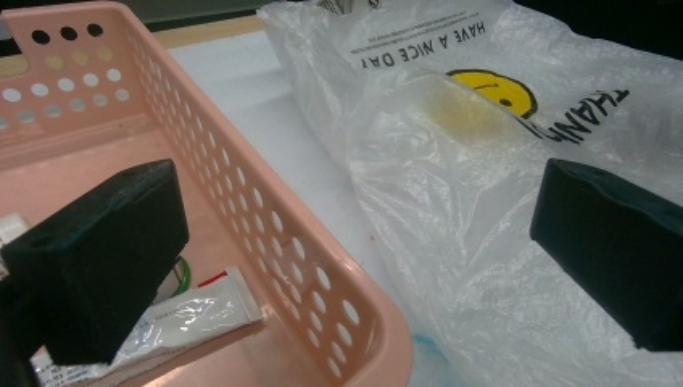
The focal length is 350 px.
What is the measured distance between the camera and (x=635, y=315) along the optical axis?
62mm

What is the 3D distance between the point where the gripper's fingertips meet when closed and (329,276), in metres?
0.034

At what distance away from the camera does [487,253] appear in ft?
0.720

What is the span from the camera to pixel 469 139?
0.283 m

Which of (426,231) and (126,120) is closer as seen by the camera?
(426,231)

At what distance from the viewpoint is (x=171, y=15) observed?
1456mm

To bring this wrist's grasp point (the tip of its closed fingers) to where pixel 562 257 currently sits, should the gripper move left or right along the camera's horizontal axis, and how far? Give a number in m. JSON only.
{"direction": "right", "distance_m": 0.043}

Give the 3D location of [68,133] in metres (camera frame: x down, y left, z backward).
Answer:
(-0.045, 0.201, -0.254)

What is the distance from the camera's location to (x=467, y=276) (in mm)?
207

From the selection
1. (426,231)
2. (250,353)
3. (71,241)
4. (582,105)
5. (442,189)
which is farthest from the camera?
(582,105)

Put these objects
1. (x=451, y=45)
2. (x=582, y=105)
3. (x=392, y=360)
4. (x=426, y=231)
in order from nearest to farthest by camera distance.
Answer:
1. (x=392, y=360)
2. (x=426, y=231)
3. (x=582, y=105)
4. (x=451, y=45)

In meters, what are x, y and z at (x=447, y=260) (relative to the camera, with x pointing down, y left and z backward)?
(0.041, -0.064, -0.214)

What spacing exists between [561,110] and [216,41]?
0.367 meters

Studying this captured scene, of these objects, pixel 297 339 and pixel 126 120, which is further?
pixel 126 120

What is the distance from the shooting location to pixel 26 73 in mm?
224

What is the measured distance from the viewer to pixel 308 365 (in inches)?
6.36

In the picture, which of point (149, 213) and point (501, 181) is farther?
point (501, 181)

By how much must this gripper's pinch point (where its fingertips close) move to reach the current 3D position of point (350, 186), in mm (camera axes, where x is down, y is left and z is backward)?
(-1, -1, -144)

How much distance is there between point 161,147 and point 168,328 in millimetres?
150

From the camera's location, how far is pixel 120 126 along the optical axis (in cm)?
26.8

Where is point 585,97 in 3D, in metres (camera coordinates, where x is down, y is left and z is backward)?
(-0.097, -0.246, -0.350)

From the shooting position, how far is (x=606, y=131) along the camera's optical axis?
0.314 meters

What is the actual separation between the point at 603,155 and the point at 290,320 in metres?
0.289

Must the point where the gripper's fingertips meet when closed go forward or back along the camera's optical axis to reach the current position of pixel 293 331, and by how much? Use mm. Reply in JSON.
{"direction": "forward", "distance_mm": 62}

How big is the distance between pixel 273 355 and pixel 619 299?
5.58 inches

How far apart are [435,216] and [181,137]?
17.3 centimetres
